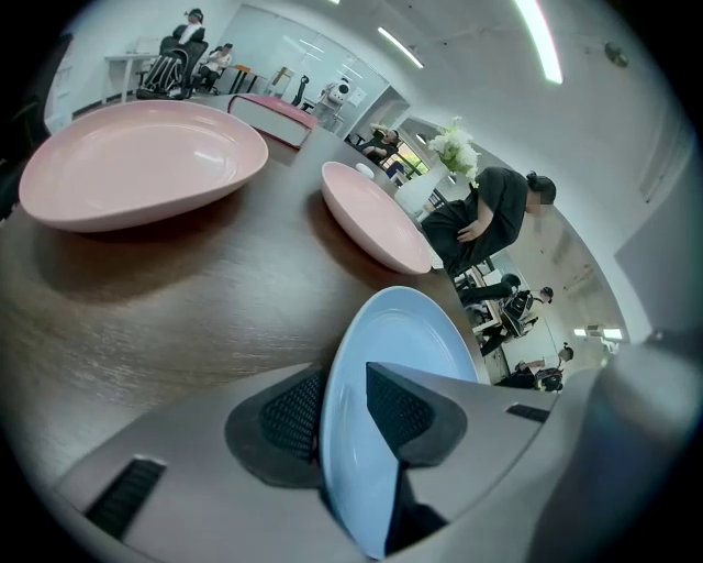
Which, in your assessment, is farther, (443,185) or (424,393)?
(443,185)

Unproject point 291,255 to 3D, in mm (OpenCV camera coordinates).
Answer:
(-51, -25, 143)

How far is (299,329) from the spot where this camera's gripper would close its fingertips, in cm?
4.9

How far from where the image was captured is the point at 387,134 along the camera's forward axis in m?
2.12

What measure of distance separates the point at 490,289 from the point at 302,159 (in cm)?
179.1

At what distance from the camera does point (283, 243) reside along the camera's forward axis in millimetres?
144

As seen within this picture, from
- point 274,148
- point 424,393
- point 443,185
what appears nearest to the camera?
point 424,393

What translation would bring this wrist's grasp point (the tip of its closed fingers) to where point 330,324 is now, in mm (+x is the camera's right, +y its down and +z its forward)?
(-23, -20, 23)

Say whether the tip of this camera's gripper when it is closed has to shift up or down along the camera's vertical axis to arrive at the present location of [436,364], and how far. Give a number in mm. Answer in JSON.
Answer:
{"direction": "down", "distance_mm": 46}

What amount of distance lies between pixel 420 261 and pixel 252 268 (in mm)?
255

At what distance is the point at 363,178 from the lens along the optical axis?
1.033 feet

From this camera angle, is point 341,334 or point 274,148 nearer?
point 341,334

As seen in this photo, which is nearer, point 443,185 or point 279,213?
point 279,213

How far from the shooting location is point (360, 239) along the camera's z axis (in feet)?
0.63

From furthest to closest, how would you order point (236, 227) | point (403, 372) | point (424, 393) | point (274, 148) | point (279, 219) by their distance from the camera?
point (274, 148) → point (279, 219) → point (236, 227) → point (403, 372) → point (424, 393)

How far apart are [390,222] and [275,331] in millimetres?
313

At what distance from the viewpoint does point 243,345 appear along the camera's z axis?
86mm

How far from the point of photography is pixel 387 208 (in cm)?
34.6

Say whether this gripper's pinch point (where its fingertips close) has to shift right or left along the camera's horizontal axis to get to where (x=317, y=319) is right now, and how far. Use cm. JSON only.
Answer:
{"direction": "left", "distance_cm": 3.2}

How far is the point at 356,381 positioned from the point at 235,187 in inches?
7.29

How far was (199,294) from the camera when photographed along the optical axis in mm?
82

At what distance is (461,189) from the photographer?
3871 mm

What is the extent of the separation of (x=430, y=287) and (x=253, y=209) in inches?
12.35

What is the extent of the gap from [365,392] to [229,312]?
0.387ft

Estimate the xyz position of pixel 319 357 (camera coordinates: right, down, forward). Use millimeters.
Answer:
(-21, 53, 112)

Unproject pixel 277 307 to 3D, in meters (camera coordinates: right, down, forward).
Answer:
(-0.051, 0.017, 0.112)

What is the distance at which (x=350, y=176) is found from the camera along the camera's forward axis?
29.2 cm
